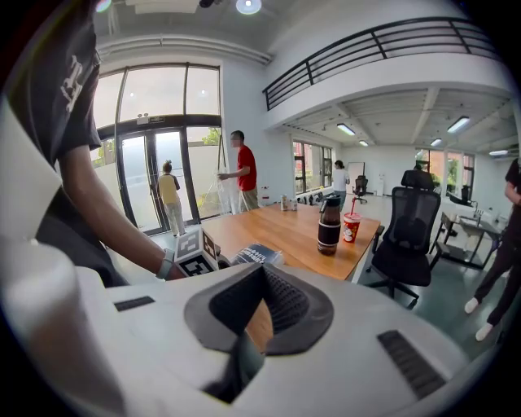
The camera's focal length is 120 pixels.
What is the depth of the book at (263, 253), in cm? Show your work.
Real size ≈ 18.4 cm
Edges: (236, 254), (281, 253)
Size in pixels = sqrt((281 - 236)^2 + (254 - 253)^2) = 45 px
Distance = focal length * real size / size in pixels = 120 * 18.4 / 45 = 49.1 cm
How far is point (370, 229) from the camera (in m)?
0.616
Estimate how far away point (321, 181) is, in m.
5.954
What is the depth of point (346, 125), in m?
2.583
